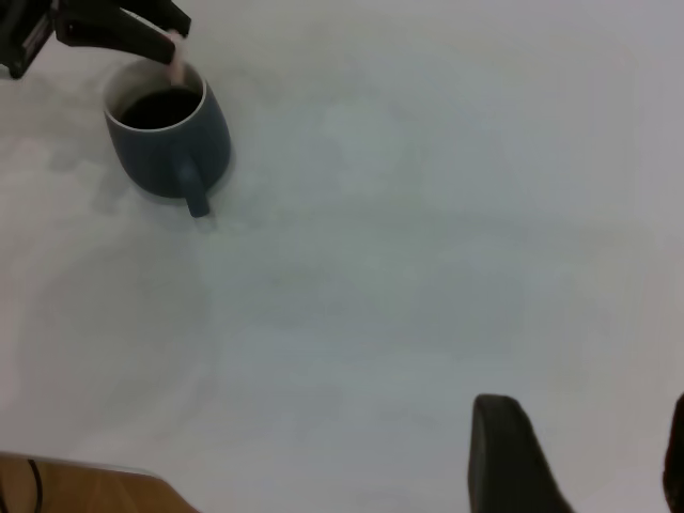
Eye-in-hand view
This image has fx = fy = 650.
Question: Length of the straight line joining the spot at column 195, row 260 and the spot at column 526, row 186? (in m) Just the number.
Answer: 0.295

Question: Give me the depth of the cup. (in m) Just the number.
Answer: 0.495

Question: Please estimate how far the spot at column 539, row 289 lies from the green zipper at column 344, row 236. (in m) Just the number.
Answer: Can't see any green zipper.

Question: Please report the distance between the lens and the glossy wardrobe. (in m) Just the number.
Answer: No glossy wardrobe visible.

